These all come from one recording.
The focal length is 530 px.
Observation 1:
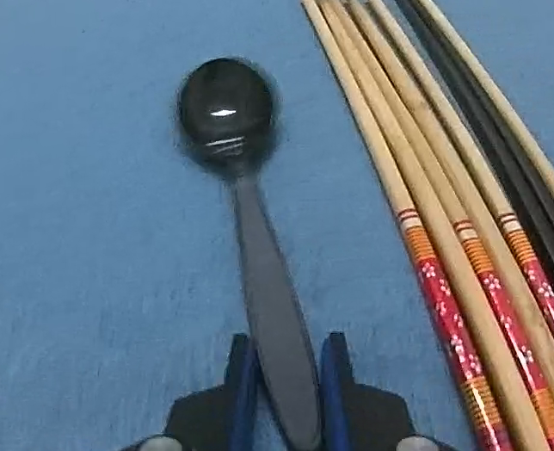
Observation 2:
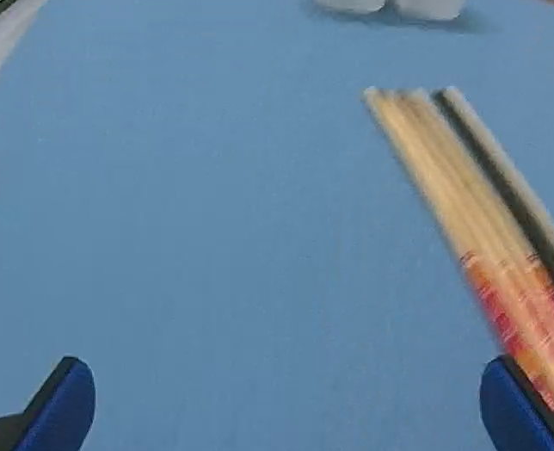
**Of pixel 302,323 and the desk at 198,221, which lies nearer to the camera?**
pixel 302,323

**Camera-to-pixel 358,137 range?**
292 mm

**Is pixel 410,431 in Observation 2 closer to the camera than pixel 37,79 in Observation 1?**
yes

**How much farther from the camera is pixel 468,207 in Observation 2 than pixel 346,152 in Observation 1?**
76 mm

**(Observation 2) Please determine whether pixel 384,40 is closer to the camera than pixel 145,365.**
no

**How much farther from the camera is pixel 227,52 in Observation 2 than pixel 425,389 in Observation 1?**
249 mm

